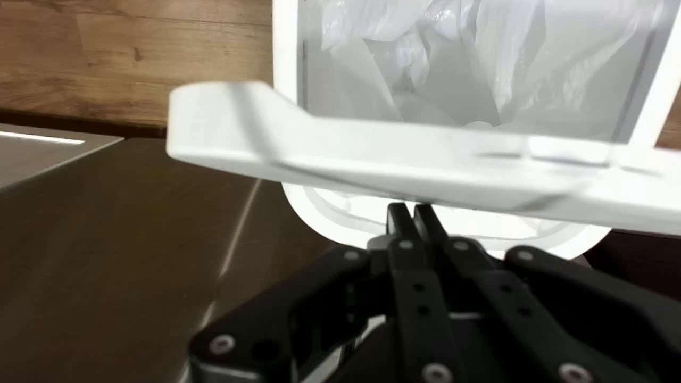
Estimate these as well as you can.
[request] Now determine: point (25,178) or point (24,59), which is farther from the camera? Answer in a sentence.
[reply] Point (24,59), it's more distant.
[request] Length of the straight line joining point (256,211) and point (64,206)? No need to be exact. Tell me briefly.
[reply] About 31 cm, straight-line.
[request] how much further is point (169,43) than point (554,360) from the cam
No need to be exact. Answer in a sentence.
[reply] Point (169,43) sits 88 cm further back.
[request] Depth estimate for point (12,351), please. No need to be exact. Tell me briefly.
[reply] Roughly 37 cm.
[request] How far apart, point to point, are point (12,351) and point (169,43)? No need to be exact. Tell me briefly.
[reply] Roughly 79 cm.
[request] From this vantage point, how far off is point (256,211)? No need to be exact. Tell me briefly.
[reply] Close to 62 cm.
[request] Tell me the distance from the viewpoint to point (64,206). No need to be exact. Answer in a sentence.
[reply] That's 62 cm.
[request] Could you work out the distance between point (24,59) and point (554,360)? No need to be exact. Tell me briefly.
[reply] Close to 137 cm.
